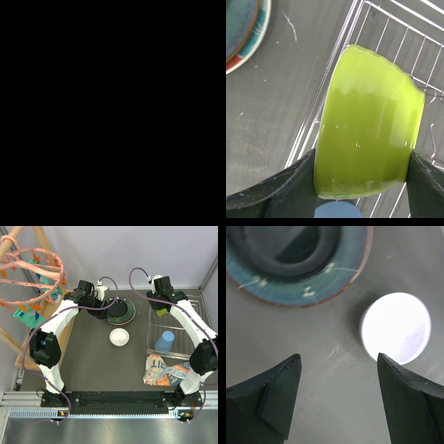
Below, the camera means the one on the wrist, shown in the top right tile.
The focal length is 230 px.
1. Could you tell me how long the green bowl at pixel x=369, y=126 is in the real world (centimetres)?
~8.5 centimeters
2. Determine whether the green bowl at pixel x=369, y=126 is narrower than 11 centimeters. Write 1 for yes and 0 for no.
1
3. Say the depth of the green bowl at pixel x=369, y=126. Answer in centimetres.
~12.0 centimeters
